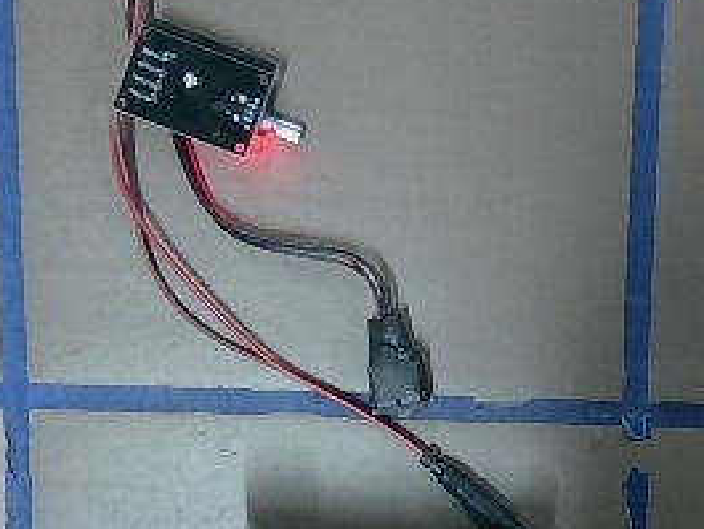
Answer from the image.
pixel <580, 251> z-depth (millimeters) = 467
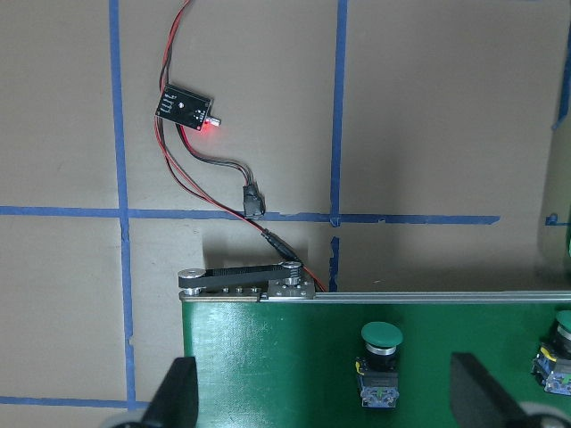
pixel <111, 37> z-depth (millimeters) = 444
